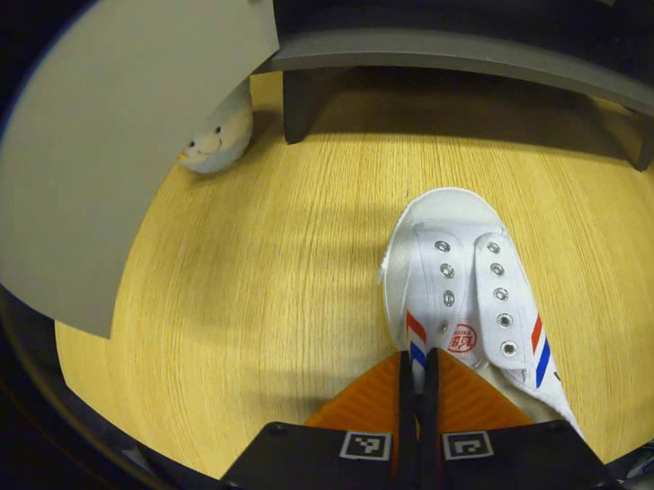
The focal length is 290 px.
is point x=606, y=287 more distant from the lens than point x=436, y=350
yes

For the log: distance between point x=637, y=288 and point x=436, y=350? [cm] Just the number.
24.0

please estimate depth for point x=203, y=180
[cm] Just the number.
32.3

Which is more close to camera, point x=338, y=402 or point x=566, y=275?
point x=338, y=402

